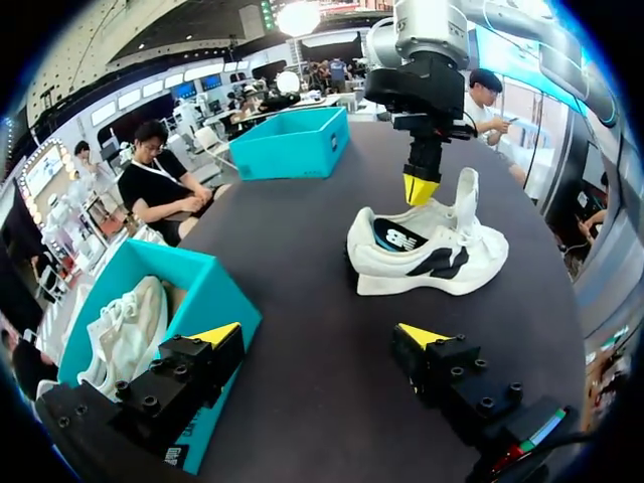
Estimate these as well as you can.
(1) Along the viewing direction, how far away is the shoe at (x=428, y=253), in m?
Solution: 0.241 m from the camera.
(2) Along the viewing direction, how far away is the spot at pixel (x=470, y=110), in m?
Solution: 0.965 m from the camera.
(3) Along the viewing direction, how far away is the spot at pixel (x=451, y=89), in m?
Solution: 0.146 m from the camera.
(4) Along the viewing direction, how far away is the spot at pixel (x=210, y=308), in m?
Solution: 0.205 m from the camera.
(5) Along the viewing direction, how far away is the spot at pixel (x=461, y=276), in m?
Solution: 0.258 m from the camera.
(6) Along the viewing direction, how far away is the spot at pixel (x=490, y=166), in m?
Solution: 0.530 m from the camera.
